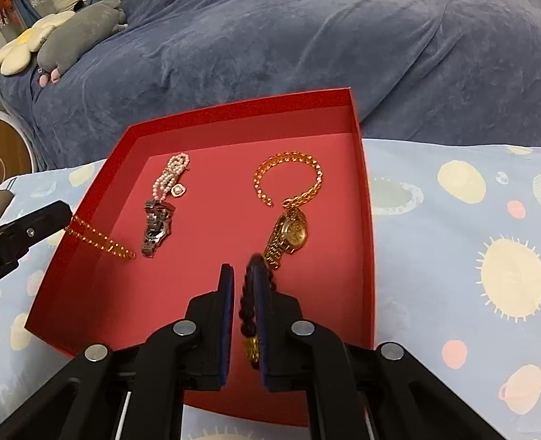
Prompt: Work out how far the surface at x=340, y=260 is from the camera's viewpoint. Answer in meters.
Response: 0.192 m

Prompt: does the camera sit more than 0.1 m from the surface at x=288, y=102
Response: yep

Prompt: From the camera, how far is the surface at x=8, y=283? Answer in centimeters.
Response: 25.0 cm

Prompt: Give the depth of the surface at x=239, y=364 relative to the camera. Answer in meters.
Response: 0.165 m

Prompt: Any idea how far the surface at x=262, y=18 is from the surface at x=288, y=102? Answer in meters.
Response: 0.473 m

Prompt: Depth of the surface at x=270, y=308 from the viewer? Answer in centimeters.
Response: 9.1 cm

